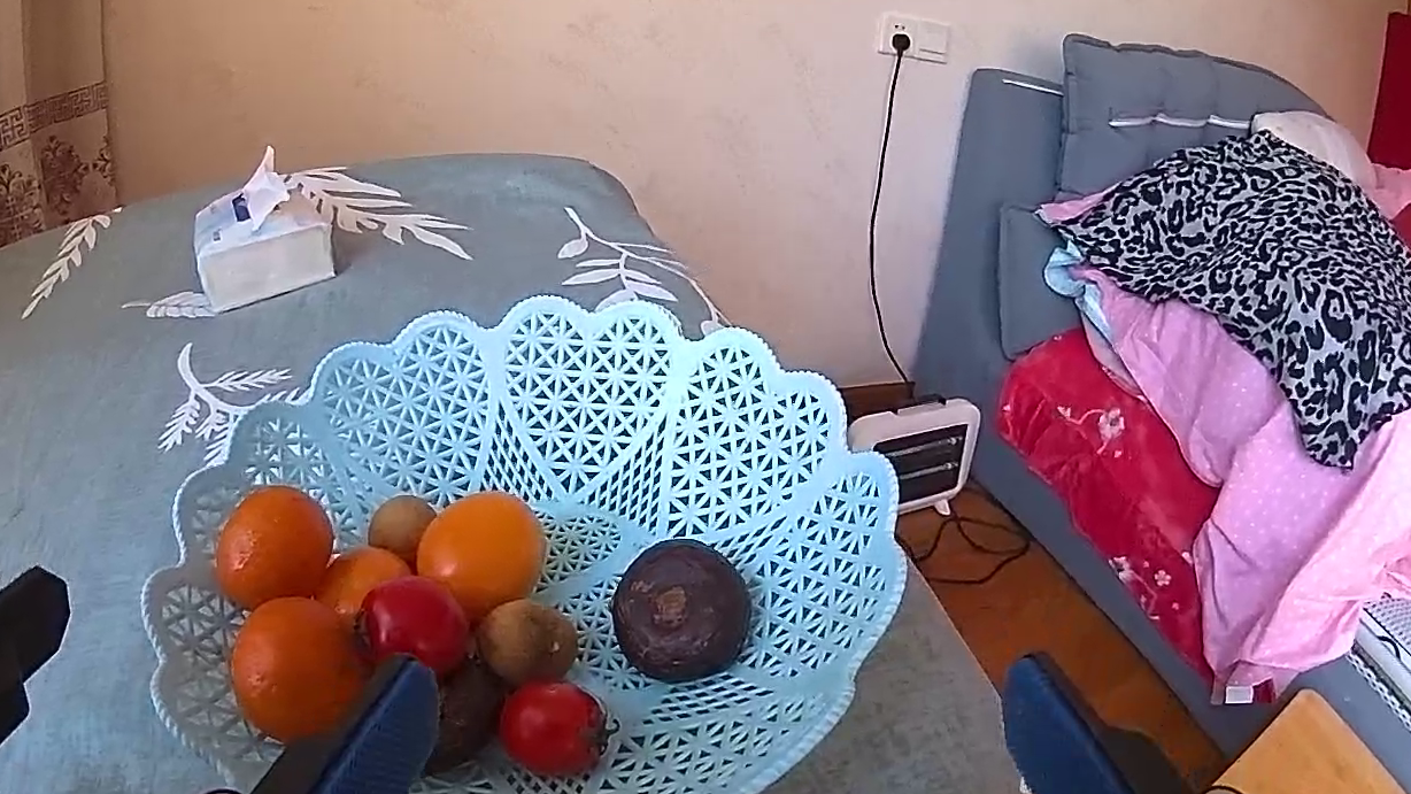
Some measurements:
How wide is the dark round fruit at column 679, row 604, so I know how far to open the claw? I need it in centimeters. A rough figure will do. 4 cm, roughly.
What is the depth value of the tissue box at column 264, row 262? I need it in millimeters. Approximately 372 mm.
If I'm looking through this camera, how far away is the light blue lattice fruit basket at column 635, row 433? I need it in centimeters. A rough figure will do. Maybe 26 cm.
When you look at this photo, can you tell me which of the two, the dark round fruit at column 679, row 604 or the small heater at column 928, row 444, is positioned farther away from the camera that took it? The small heater.
